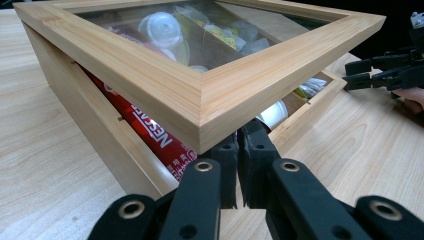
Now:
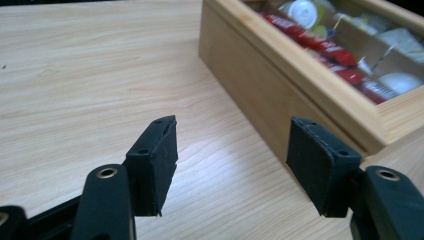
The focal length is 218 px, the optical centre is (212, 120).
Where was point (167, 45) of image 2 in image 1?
[1, 76]
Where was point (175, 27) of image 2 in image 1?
[20, 49]
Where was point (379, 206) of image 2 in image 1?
on the gripper
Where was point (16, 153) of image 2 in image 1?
out of view
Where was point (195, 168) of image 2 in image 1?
out of view
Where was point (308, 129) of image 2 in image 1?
on the gripper
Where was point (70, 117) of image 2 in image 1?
out of view
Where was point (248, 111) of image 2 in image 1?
[102, 156]
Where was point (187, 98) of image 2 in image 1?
[19, 151]
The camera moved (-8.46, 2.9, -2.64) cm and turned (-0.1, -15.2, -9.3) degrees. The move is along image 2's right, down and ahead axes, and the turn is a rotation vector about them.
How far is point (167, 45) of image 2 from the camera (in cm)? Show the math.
Same point in image 1: (1, 76)
Lens distortion: small
Corrected for the turn = (1, 76) rotated by (0.1, 15.2, 9.3) degrees = (99, 60)
Parallax in x = 99 - 167 = -68 px
Pixels from centre = 99 - 212 = -113 px
Depth = (focal length × move right - pixels from centre × move ahead) / parallax = (218 × (-8.46) - (-113) × (-2.64)) / (-68) = (-1844.28 - 298.32) / (-68) = -2142.6 / (-68) = 31.5 cm
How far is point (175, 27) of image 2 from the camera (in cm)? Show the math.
Same point in image 1: (20, 49)
Lens distortion: small
Corrected for the turn = (20, 49) rotated by (0.1, 15.2, 9.3) degrees = (116, 39)
Parallax in x = 116 - 175 = -59 px
Pixels from centre = 116 - 212 = -96 px
Depth = (focal length × move right - pixels from centre × move ahead) / parallax = (218 × (-8.46) - (-96) × (-2.64)) / (-59) = (-1844.28 - 253.44) / (-59) = -2097.72 / (-59) = 35.6 cm
